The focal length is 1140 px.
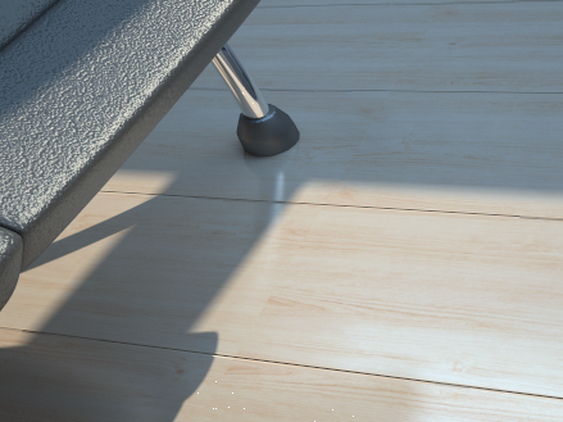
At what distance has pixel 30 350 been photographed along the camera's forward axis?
3.92ft

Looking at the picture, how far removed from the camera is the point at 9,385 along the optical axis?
1.16 metres

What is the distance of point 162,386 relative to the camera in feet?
3.62

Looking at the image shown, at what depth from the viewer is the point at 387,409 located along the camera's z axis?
1014 mm

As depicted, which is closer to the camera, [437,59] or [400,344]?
[400,344]

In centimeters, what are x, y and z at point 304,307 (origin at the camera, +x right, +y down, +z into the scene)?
(2, 10, 115)

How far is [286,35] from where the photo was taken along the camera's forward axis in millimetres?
1673

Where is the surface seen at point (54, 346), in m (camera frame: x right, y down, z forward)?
(-0.23, 0.14, 1.19)

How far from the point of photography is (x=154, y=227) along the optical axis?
133 centimetres

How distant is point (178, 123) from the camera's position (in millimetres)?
1522

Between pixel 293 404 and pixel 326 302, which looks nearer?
pixel 293 404

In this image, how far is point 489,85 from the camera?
143 centimetres

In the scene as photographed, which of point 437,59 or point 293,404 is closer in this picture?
point 293,404

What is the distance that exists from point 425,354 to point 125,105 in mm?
391

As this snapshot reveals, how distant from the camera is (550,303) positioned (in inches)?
42.4

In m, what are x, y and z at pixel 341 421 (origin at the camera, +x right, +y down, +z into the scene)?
(0.05, 0.18, 1.02)

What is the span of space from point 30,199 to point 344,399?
40cm

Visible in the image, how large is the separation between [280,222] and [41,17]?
1.44ft

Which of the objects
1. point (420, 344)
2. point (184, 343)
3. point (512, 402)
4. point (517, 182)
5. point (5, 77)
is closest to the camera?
point (5, 77)

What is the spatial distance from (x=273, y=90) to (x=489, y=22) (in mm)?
316

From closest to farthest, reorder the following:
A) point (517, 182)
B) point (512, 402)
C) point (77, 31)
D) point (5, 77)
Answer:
point (5, 77), point (77, 31), point (512, 402), point (517, 182)

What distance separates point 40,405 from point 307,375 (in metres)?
0.26

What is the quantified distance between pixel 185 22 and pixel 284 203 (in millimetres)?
410
